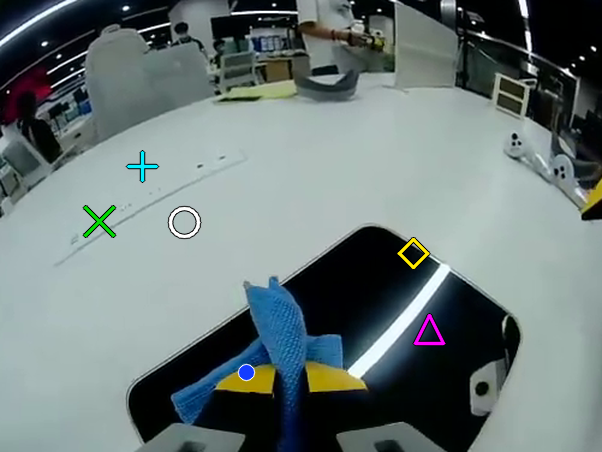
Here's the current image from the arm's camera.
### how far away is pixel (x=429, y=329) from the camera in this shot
Approx. 13 cm

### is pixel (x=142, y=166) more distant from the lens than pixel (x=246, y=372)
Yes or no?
Yes

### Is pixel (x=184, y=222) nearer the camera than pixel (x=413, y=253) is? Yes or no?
No

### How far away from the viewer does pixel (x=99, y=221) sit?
Approx. 25 cm

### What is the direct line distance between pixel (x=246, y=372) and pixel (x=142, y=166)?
Approx. 41 cm

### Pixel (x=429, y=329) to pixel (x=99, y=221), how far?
Approx. 37 cm

